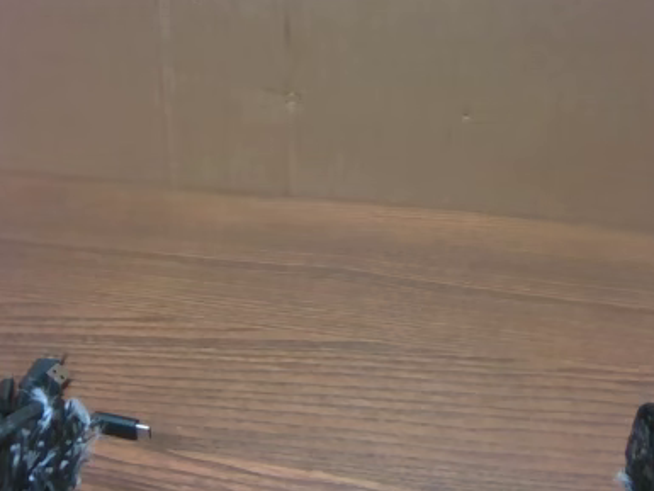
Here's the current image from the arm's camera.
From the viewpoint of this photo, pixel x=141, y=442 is 329 mm away.
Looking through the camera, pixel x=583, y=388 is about 365 mm away.
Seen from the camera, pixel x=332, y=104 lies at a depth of 603 mm.
